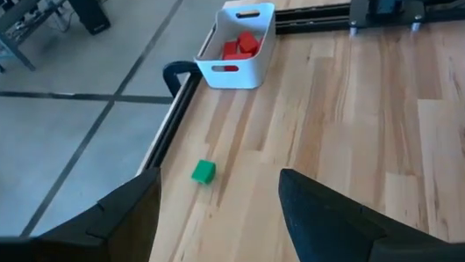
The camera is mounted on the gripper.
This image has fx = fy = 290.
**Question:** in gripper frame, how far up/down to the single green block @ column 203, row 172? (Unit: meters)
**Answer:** Down 0.169 meters.

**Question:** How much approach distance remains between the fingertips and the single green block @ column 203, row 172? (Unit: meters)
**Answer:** 0.331 meters.

